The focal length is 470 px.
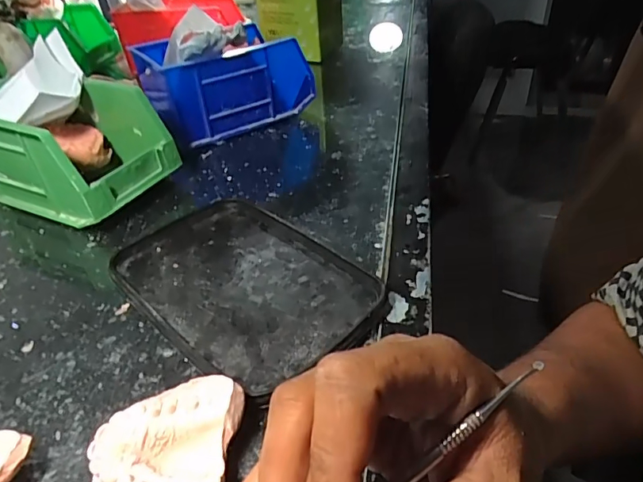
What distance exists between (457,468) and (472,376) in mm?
31

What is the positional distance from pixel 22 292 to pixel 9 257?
51 millimetres

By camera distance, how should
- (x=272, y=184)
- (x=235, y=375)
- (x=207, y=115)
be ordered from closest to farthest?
(x=235, y=375), (x=272, y=184), (x=207, y=115)

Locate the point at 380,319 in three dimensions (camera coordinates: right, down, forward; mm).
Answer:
(38, 50, 293)

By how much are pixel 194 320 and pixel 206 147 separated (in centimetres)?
25.0

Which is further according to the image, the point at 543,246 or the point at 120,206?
the point at 543,246

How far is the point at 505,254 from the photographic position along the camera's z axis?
64.18 inches

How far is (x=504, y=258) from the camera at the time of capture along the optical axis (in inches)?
64.10

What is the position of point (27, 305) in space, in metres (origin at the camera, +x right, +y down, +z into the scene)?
(-0.200, 0.044, 0.329)

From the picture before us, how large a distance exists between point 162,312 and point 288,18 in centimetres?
54.4

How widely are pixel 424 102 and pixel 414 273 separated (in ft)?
1.015

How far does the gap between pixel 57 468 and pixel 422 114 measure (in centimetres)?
46.9

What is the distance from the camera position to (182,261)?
13.77 inches

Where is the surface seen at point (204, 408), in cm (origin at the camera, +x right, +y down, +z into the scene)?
(-5.6, 8.1, 22.9)

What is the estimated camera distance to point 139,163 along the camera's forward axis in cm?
40.6

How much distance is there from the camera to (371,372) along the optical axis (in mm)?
132

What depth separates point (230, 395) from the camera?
0.751ft

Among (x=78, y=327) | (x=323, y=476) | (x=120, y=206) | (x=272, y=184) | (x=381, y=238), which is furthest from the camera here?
(x=272, y=184)

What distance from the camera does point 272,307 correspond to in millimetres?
306

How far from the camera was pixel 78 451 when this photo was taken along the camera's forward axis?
9.46 inches

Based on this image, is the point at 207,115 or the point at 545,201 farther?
the point at 545,201

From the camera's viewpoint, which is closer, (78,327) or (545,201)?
(78,327)

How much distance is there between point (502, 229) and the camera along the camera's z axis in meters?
1.639
